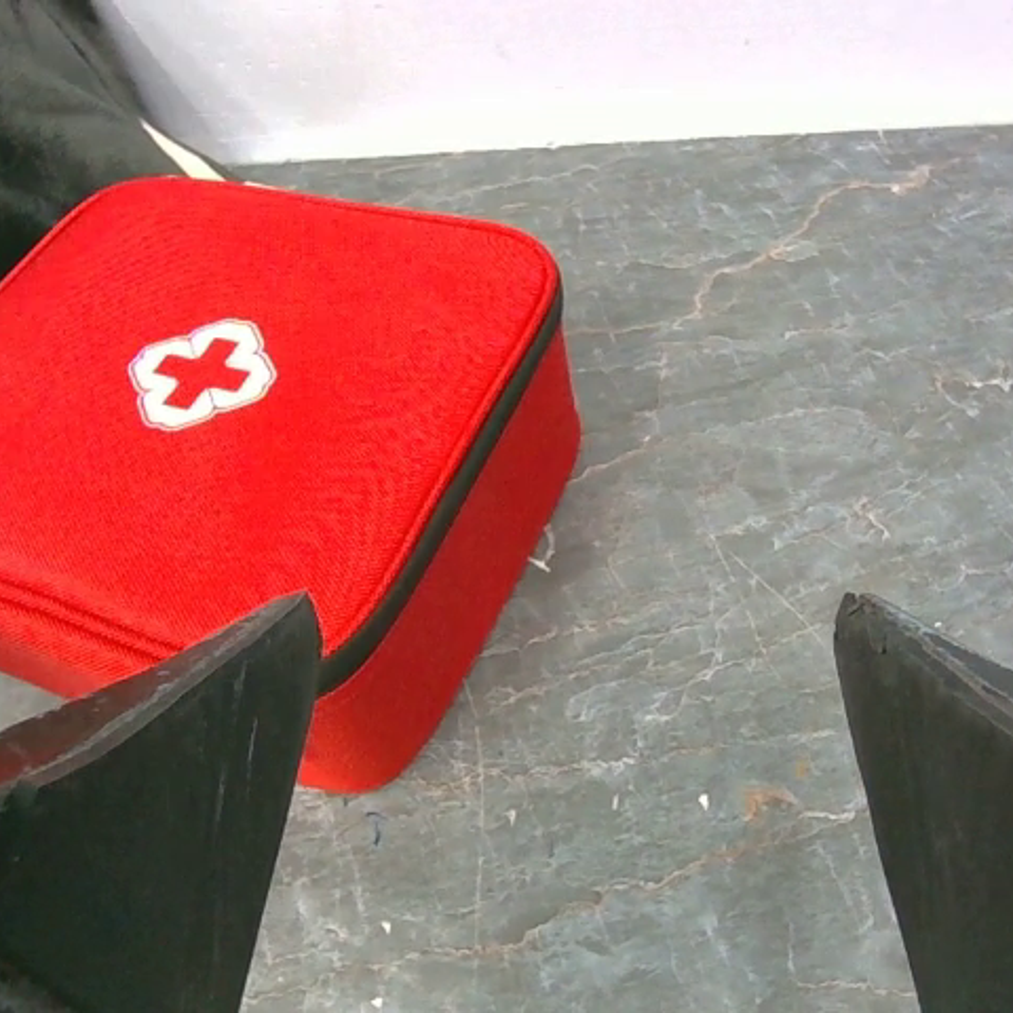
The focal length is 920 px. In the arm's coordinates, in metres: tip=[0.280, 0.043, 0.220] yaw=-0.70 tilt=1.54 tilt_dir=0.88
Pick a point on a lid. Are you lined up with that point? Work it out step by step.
Lid: at (163, 452)
Where the gripper would land if it went straight down: (636, 926)
Offset right in the image: about -0.168 m
Offset up in the image: about 0.147 m
Image right, in the arm's axes = (cos(yaw), sin(yaw)) = (cos(-0.70), sin(-0.70)) = (0.765, -0.644)
Image up, in the arm's axes = (-sin(yaw), cos(yaw)) = (0.644, 0.765)
Move = offset right * image right + offset up * image up = -0.168 * (0.765, -0.644) + 0.147 * (0.644, 0.765) = (-0.034, 0.221) m
Target = tip + move = (0.280, 0.043) + (-0.034, 0.221) = (0.246, 0.264) m
Distance to move = sqrt((-0.034)^2 + 0.221^2) = 0.224 m
Lined up (within 0.02 m)? 0.224 >= 0.02, so no
